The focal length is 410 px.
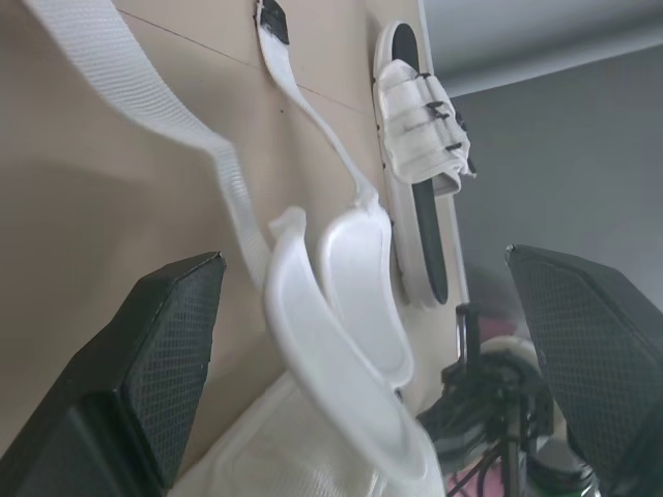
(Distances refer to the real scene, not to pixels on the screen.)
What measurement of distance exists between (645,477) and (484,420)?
0.601 ft

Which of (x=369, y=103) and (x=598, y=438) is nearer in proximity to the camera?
(x=598, y=438)

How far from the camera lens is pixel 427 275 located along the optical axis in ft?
1.169

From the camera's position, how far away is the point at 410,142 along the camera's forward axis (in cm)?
34.7

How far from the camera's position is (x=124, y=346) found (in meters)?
0.060

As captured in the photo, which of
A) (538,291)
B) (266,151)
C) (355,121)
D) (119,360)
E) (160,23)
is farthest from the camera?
(355,121)

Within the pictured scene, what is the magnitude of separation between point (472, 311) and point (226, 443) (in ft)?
0.588

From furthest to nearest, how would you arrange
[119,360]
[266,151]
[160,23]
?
[266,151], [160,23], [119,360]

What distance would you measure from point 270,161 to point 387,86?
204mm

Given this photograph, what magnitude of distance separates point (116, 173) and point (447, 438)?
19.3 centimetres

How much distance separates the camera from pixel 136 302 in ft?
0.226

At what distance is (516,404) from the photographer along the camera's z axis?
232 mm

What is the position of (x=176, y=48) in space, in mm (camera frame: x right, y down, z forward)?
(-55, -69, 142)

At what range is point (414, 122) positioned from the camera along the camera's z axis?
1.140ft

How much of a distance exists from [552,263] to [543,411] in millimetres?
187

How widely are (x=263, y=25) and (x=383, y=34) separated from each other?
0.681ft

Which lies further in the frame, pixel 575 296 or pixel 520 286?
pixel 520 286

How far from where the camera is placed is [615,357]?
0.209 ft

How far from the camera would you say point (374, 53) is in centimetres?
38.5

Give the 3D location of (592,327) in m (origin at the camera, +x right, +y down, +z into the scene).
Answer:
(0.044, 0.014, 0.069)

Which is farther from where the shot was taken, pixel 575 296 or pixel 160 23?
pixel 160 23

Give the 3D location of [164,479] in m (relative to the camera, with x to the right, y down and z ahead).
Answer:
(-0.027, 0.038, 0.064)

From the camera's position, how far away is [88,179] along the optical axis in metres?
0.105
